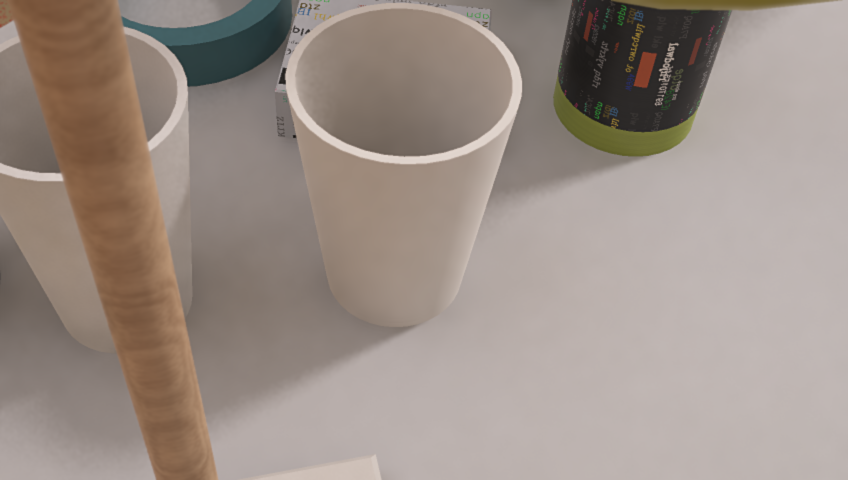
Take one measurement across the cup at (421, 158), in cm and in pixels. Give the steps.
Actual size ≈ 6.7 cm
Opposite edges: (307, 183), (507, 140)
Apparent size = √((507 - 307)² + (183 - 140)²) = 205 px
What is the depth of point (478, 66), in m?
0.362
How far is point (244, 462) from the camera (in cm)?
36.1
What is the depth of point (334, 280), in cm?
39.3
